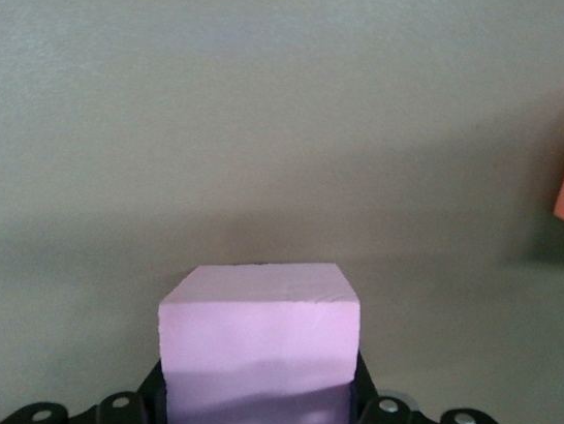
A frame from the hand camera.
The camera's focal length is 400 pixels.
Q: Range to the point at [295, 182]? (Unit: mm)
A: It's 168 mm away.
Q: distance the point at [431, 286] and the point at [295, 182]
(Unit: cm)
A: The distance is about 7.9 cm.
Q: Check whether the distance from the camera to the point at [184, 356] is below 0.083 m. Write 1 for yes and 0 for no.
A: 0
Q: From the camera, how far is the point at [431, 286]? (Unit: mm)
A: It's roughly 181 mm from the lens.
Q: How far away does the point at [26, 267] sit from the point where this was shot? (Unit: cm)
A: It's 17.4 cm away.
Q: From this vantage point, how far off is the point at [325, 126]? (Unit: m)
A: Its depth is about 0.162 m.
